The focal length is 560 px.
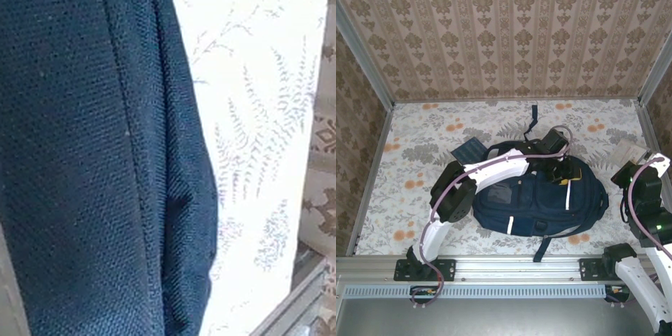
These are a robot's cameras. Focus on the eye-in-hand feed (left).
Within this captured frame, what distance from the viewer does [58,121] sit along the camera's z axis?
3.09 inches

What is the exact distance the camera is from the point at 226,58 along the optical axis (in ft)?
1.002

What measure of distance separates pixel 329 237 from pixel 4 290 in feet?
1.655

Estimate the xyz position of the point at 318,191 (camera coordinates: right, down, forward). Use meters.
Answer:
(0.132, 0.021, 0.528)

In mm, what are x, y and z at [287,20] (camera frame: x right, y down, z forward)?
(69, -87, 352)

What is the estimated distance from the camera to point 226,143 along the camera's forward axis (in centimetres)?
32.9

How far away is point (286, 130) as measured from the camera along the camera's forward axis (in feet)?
1.288

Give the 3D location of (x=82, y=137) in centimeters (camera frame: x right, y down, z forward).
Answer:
(-1.3, -0.4, 8.2)

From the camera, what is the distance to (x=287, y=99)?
1.252ft

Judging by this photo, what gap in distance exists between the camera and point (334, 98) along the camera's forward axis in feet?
1.615

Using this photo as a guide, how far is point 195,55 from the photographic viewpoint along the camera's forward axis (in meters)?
0.280

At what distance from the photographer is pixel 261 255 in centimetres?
41.7

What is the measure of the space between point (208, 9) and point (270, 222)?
184mm

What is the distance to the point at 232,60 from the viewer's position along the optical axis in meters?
0.311
